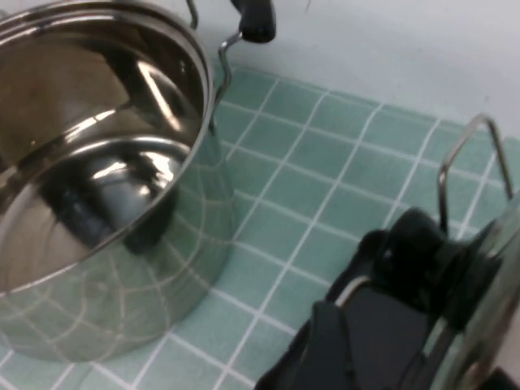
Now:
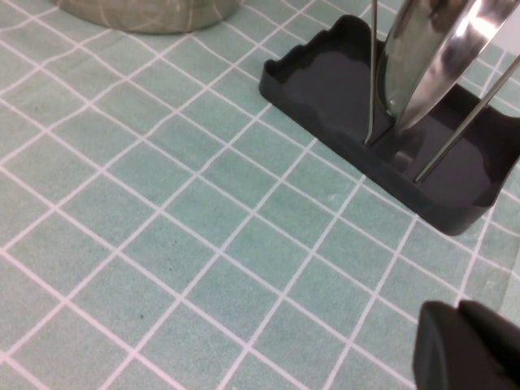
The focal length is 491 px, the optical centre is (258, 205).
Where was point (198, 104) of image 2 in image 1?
out of view
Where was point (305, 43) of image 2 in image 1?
[322, 283]
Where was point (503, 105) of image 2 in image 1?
out of view
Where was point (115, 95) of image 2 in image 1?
out of view
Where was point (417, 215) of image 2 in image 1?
out of view
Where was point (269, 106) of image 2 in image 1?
out of view
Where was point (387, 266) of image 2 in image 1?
out of view
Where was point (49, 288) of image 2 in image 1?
out of view
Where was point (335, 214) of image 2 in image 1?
out of view
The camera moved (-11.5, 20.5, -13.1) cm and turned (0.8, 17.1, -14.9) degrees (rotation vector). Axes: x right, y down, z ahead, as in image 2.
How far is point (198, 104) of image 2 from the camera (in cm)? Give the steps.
In image 1: out of view, so can't triangulate
Depth by eye ≈ 37.9 cm
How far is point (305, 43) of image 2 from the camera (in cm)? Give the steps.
In image 1: (322, 283)
Lens distortion: small
Corrected for the turn = (322, 283) rotated by (-0.8, -17.1, 14.9) degrees = (152, 286)
Disparity in y = 286 - 43 = 243 px
Pixels from centre = 286 - 205 = 81 px
Depth = (focal length × move down - pixels from centre × move ahead) / disparity = (491 × 20.5 - 81 × (-13.1)) / 243 = (10065.5 - (-1061.1)) / 243 = 11126.6 / 243 = 45.8 cm
